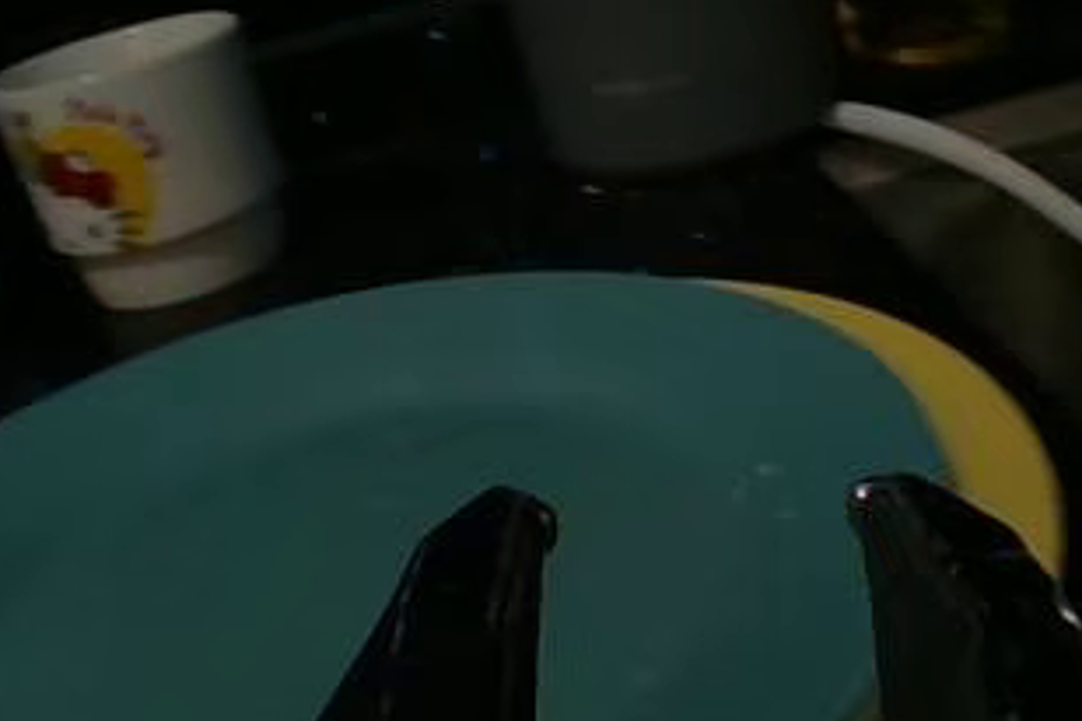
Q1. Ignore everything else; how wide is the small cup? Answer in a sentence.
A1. The small cup measures 7.6cm across.

